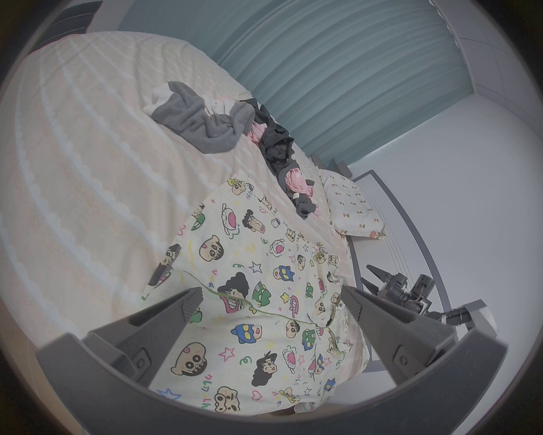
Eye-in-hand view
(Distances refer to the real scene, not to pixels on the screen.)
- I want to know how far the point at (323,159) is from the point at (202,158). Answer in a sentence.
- They're about 159.9 cm apart.
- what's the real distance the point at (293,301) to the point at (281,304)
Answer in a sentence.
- I get 5.1 cm.
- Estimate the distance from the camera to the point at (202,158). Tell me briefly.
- Somewhere near 28.8 cm.
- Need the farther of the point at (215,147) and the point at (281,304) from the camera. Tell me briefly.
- Looks like the point at (215,147).
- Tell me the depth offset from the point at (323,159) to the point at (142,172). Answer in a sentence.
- Depth difference is -140.5 cm.
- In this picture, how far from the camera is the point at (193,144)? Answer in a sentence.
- I'd say 27.7 cm.
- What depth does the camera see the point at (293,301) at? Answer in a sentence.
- Its depth is about 30.4 cm.
